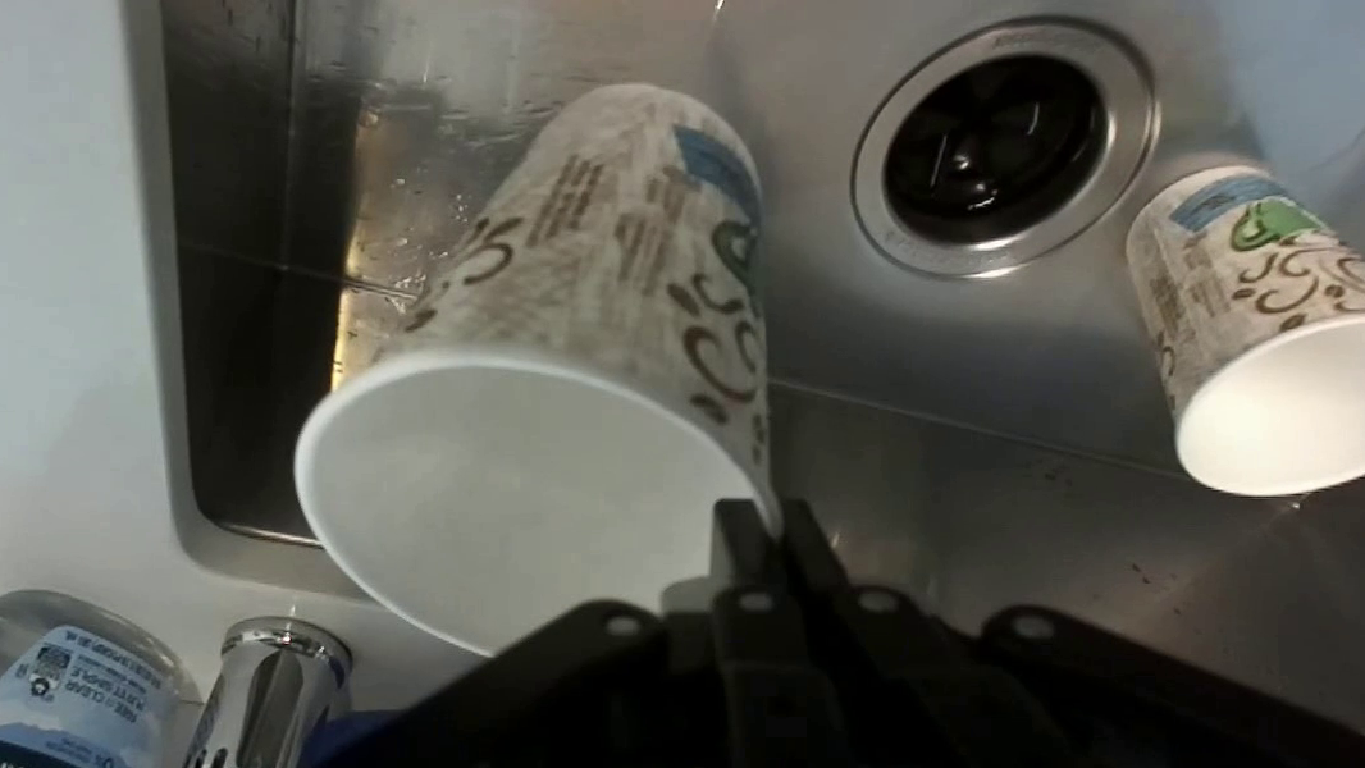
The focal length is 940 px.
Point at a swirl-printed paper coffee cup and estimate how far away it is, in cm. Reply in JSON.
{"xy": [1267, 305], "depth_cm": 32.0}
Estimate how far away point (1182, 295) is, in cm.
35.6
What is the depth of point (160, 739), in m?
0.348
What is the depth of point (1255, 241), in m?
0.343
